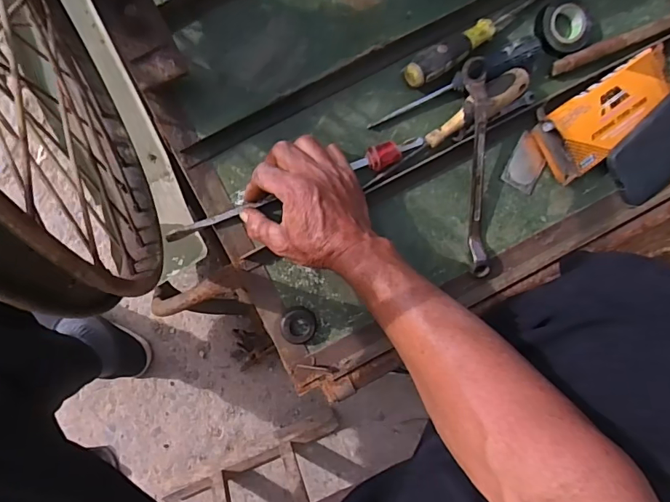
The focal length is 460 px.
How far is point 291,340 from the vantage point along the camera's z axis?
0.488m

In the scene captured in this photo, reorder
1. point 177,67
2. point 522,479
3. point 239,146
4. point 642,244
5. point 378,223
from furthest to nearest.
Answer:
point 642,244 > point 378,223 > point 239,146 > point 177,67 > point 522,479

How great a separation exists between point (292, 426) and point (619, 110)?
2.036 feet

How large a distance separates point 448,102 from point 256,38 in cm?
21.2

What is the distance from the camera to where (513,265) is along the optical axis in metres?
0.538

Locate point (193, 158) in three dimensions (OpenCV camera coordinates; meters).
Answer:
(-0.144, -0.094, 0.453)

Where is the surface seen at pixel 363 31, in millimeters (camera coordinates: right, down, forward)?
(27, -224, 473)

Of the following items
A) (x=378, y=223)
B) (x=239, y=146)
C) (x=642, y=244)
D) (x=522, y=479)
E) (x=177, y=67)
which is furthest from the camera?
(x=642, y=244)

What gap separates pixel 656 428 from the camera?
30.8 centimetres

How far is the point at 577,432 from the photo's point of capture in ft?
0.932

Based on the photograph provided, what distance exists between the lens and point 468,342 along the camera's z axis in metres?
0.339

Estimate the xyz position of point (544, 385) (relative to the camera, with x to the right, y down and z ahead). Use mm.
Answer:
(136, 88, 314)

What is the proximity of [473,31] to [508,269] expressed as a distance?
0.258m

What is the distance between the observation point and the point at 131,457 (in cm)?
71.9

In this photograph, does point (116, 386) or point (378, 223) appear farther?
point (116, 386)

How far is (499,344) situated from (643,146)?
0.334 metres

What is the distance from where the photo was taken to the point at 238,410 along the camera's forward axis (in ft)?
2.450

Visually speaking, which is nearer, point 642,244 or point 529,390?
point 529,390

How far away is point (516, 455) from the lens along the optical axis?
0.289 metres

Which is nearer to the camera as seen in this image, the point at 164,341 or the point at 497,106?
the point at 497,106

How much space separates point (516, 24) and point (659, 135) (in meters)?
0.194

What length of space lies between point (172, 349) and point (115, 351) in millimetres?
101

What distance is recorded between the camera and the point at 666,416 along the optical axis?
0.310m
